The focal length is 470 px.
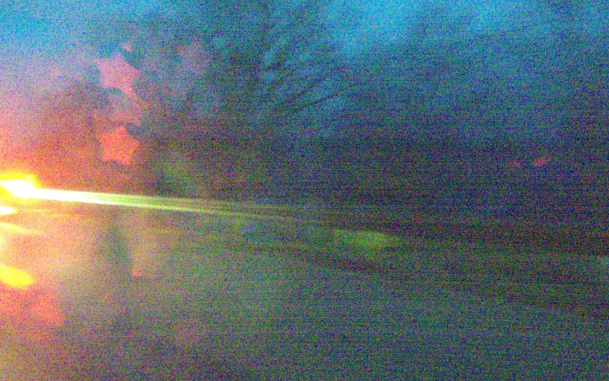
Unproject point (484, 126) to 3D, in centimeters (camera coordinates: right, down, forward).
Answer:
(812, -278, 2046)

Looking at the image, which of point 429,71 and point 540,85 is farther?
point 429,71

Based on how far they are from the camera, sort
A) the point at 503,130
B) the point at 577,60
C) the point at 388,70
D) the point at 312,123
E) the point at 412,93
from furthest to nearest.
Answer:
the point at 312,123
the point at 412,93
the point at 388,70
the point at 503,130
the point at 577,60

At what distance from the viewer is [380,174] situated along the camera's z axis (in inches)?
924

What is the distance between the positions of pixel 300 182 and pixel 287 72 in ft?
32.3

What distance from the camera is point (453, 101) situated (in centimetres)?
2058

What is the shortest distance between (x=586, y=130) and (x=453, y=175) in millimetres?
5887

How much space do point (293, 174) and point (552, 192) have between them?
42.0 metres

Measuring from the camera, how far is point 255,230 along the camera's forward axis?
93.5 ft

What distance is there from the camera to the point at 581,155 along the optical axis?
17951 millimetres

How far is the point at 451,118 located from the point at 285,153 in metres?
15.9

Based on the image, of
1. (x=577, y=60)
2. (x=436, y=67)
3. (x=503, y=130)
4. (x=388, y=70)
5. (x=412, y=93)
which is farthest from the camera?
(x=412, y=93)

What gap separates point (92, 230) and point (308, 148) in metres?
21.8

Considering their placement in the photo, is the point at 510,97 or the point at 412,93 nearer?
the point at 510,97

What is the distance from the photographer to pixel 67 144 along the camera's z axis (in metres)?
54.1

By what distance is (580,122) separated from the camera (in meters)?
17.9

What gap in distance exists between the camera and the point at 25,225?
404 inches

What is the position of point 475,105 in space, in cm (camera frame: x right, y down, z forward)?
(760, -365, 2025)

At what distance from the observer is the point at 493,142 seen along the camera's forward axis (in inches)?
818

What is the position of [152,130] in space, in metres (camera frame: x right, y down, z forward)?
(-12.70, -4.91, 40.19)

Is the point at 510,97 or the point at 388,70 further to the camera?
the point at 388,70

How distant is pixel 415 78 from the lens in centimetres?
2367

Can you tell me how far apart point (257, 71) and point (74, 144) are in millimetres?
35379
